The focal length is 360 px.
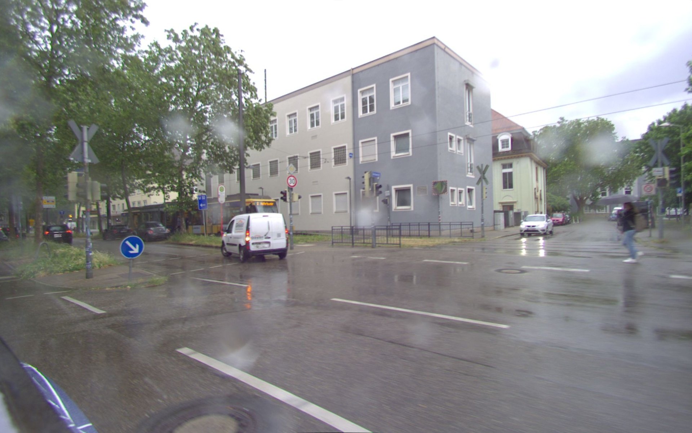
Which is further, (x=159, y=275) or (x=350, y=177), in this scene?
(x=350, y=177)

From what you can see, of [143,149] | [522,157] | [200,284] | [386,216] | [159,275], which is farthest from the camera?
[522,157]

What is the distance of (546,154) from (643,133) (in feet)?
165

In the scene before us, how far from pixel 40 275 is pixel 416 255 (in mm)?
12793

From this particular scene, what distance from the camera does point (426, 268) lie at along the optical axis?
399 inches

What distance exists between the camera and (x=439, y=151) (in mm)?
24476

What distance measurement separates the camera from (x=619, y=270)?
8.50 m

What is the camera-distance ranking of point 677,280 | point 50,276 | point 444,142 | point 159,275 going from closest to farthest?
point 677,280 < point 159,275 < point 50,276 < point 444,142

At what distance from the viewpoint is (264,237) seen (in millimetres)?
12821

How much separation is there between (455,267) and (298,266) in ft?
16.0

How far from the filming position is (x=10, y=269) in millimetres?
14393

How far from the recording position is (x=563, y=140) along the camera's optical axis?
242 feet

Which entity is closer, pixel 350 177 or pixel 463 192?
pixel 463 192

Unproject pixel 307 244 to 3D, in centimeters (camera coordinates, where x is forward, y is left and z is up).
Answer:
(2043, 187, -163)

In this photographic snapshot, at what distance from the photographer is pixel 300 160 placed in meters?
33.5

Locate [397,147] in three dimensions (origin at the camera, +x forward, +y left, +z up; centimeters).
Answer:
(2730, -430, 502)

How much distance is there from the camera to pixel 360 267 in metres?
10.9

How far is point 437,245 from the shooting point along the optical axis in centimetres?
1724

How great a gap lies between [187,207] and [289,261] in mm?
14939

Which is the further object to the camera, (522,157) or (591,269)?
(522,157)

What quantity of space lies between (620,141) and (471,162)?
215 ft

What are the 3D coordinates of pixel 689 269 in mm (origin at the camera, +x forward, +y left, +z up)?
(8377, -8131, -1218)

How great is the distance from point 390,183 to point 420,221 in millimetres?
3714
